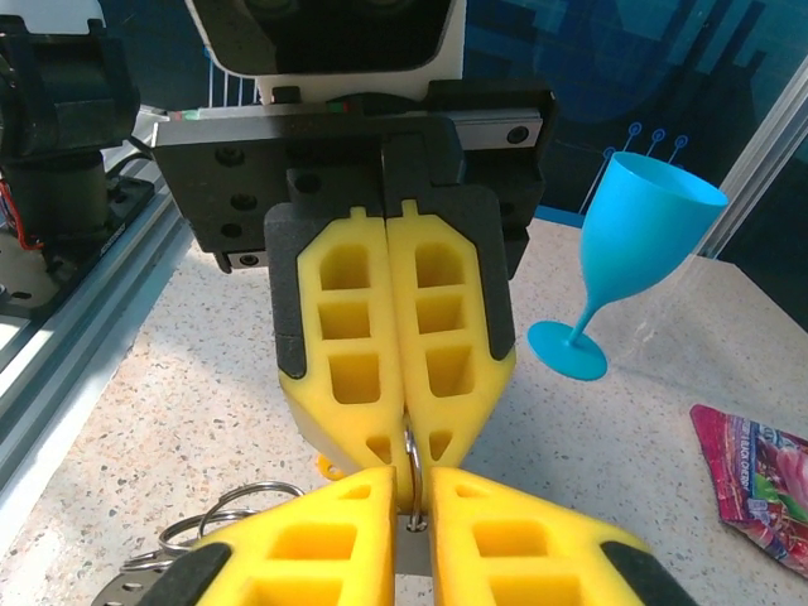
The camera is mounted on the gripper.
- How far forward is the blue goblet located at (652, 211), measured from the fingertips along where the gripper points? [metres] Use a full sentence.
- Ignoring sideways offset, the blue goblet located at (652, 211) is ahead of the fingertips along the gripper's axis by 0.248 metres.
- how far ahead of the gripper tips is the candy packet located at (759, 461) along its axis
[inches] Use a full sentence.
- Depth-wise, along the approach, the candy packet located at (759, 461) lies in front of the fingers by 7.6 inches.
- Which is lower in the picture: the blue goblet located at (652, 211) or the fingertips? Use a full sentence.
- In the picture, the fingertips appear lower than the blue goblet located at (652, 211).
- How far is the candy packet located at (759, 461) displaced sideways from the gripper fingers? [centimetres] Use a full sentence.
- To line the gripper up with the candy packet located at (759, 461), it needs to move 24.6 centimetres right.
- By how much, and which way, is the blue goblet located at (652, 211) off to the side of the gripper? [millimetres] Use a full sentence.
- The lateral offset of the blue goblet located at (652, 211) from the gripper fingertips is 158 millimetres right.
